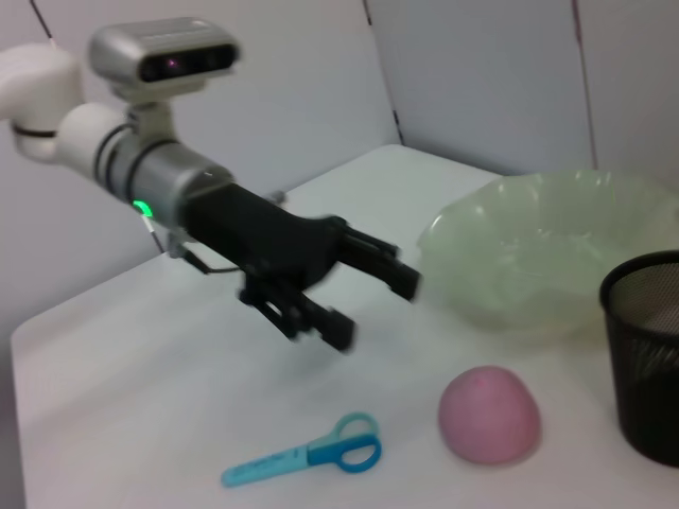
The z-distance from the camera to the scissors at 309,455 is 48 cm.
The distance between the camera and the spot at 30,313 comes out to 85 cm.
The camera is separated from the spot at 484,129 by 80 cm.
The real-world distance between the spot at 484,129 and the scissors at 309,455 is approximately 49 cm.
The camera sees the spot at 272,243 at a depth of 41 cm.
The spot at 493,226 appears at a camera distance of 63 cm.
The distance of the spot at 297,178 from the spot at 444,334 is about 47 cm.
